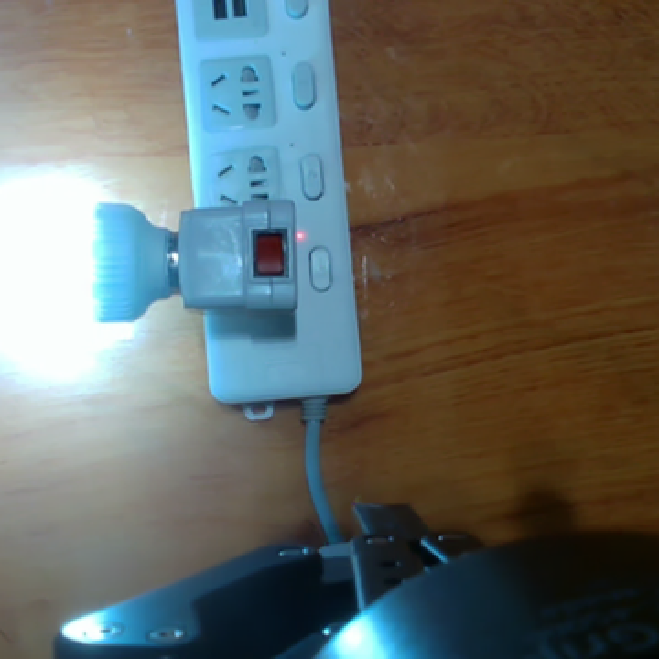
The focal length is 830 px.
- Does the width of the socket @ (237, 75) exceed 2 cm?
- yep
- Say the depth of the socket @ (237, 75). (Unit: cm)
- About 37.8 cm.
